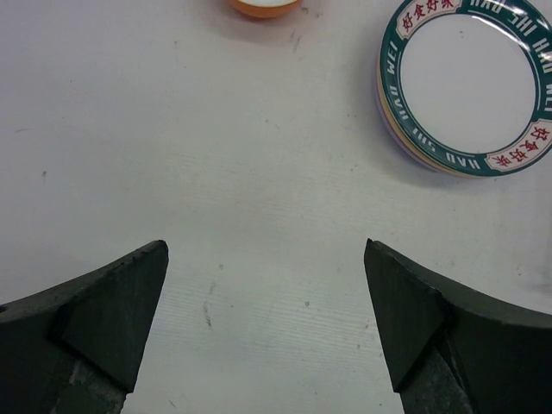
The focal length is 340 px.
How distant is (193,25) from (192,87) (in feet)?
0.222

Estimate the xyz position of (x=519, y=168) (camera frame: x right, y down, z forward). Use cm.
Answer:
(22.3, -3.8, 31.1)

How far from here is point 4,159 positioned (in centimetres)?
31.8

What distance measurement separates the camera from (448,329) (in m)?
0.075

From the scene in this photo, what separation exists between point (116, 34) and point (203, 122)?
128mm

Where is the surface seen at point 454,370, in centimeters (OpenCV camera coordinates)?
(3.8, 3.5, 7.2)

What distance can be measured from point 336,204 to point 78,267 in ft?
0.848

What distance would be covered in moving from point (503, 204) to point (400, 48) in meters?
0.200

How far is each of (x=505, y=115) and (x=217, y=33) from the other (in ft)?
1.011

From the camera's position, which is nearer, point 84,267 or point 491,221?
point 84,267

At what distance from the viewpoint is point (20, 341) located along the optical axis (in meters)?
0.067

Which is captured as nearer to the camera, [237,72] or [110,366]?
[110,366]

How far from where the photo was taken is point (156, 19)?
0.344 m

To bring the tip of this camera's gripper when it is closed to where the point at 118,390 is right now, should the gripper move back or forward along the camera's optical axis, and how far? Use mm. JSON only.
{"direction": "back", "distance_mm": 43}

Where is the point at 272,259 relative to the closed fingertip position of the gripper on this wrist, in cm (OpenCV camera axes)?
(-0.1, 2.5, 18.6)

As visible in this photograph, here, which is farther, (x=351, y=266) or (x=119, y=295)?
(x=351, y=266)

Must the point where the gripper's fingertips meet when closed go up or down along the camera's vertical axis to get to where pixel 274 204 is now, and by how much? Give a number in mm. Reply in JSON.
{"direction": "up", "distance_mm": 29}

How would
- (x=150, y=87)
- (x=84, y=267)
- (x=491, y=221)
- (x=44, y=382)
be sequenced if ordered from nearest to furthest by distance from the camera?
(x=44, y=382), (x=84, y=267), (x=150, y=87), (x=491, y=221)

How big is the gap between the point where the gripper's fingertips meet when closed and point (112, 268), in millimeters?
61

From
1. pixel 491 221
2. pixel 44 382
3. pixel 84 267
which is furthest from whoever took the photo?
pixel 491 221

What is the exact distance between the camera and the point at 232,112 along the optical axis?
0.343 m

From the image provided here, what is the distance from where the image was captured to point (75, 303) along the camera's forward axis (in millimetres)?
85

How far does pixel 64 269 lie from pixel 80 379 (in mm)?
275

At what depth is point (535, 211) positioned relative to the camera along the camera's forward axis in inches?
14.37

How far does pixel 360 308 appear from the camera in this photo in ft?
1.109

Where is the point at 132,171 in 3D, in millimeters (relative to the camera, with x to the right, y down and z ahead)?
(-146, -38, 328)

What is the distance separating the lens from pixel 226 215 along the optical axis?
0.334 meters
